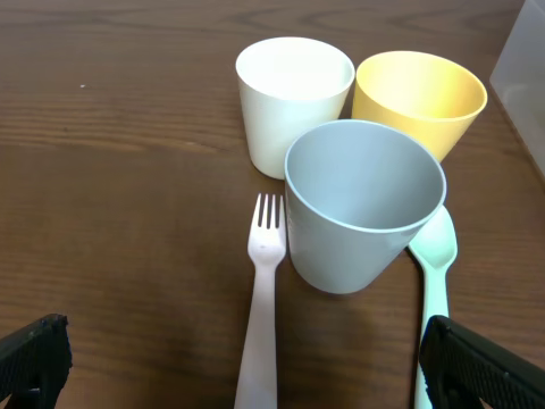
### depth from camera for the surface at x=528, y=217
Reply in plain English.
Looks like 28.2 cm.

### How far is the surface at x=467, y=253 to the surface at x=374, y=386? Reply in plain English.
Approximately 11.5 cm.

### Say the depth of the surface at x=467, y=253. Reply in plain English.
Roughly 25.8 cm.

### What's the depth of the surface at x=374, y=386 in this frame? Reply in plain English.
The camera is 20.0 cm from the surface at x=374, y=386.

